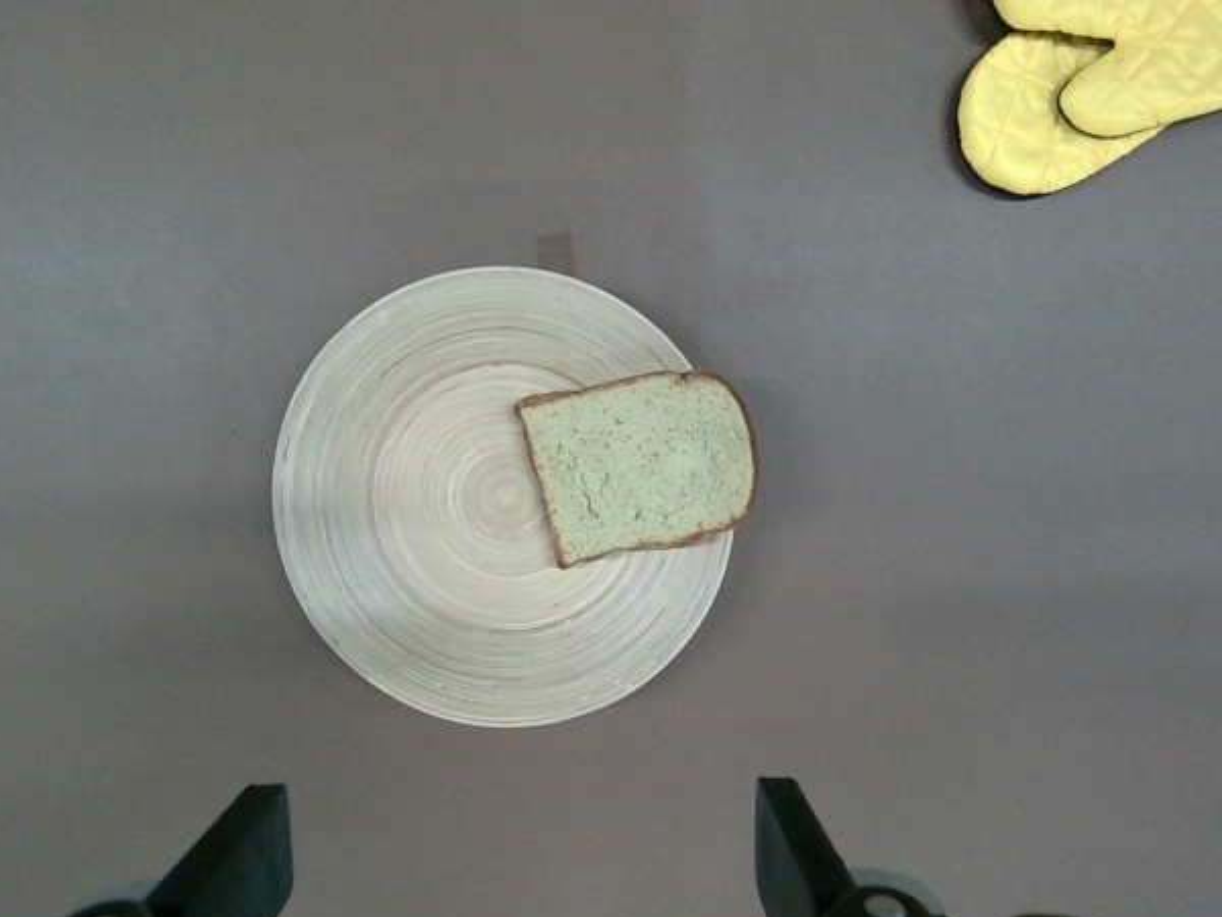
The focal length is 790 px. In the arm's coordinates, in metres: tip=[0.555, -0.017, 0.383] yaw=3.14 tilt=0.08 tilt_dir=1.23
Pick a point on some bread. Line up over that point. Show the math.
Bread: at (644, 459)
Going straight down, the gripper lands at: (576, 501)
Offset right in the picture ~ 0.044 m
Offset up in the picture ~ 0.029 m
Picture right, in the arm's axes = (cos(yaw), sin(yaw)) = (cos(3.14), sin(3.14)) = (-1.000, 0.002)
Picture up, in the arm's axes = (-sin(yaw), cos(yaw)) = (-0.002, -1.000)
Move = offset right * picture right + offset up * picture up = 0.044 * (-1.000, 0.002) + 0.029 * (-0.002, -1.000) = (-0.044, -0.029) m
Goal = tip + move = (0.555, -0.017) + (-0.044, -0.029) = (0.511, -0.046) m
Length of the move = sqrt((-0.044)**2 + (-0.029)**2) = 0.053 m
Already lined up (within 0.02 m)? 0.053 >= 0.02, so no
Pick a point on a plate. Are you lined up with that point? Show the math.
Plate: at (422, 571)
Going straight down, the gripper lands at: (576, 501)
Offset right in the picture ~ -0.108 m
Offset up in the picture ~ -0.050 m
Picture right, in the arm's axes = (cos(yaw), sin(yaw)) = (cos(3.14), sin(3.14)) = (-1.000, 0.002)
Picture up, in the arm's axes = (-sin(yaw), cos(yaw)) = (-0.002, -1.000)
Move = offset right * picture right + offset up * picture up = -0.108 * (-1.000, 0.002) + (-0.050) * (-0.002, -1.000) = (0.108, 0.050) m
Goal = tip + move = (0.555, -0.017) + (0.108, 0.050) = (0.663, 0.033) m
Length of the move = sqrt(0.108**2 + 0.050**2) = 0.119 m
Lined up (within 0.02 m)? 0.119 >= 0.02, so no
